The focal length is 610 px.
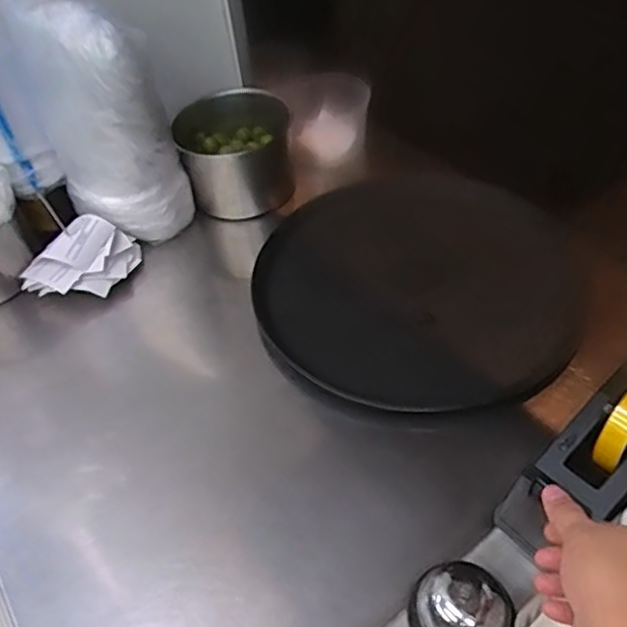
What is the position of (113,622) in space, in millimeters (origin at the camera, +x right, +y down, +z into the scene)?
(-170, 263, 516)

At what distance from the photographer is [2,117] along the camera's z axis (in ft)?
2.36

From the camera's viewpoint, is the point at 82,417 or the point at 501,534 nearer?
the point at 501,534

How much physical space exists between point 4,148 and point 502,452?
686 millimetres

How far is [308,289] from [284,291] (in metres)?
0.03

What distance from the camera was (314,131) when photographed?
95.1 centimetres

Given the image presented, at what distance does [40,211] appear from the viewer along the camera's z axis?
79.8 cm

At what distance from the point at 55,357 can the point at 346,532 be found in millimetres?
512

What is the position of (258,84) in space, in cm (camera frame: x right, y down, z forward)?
(-8.2, -33.9, 89.7)

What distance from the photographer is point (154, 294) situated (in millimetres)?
832

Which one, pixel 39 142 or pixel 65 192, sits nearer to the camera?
pixel 39 142

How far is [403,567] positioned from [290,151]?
0.59 meters

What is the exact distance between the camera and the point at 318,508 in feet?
1.86

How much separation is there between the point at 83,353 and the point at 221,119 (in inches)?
15.48

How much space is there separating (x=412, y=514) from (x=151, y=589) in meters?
0.24

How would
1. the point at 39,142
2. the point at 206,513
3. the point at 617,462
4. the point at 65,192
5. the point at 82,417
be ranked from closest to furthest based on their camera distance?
the point at 617,462
the point at 206,513
the point at 39,142
the point at 65,192
the point at 82,417

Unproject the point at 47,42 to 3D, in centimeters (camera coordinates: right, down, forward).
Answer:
(-26.8, -27.3, 61.2)

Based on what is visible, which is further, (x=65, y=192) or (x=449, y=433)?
(x=65, y=192)

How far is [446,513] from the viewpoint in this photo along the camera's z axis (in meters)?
0.56

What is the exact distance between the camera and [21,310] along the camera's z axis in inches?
31.09

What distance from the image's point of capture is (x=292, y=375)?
685 millimetres

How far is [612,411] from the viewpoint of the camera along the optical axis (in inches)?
18.55

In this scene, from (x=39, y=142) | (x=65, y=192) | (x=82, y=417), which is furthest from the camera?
(x=82, y=417)
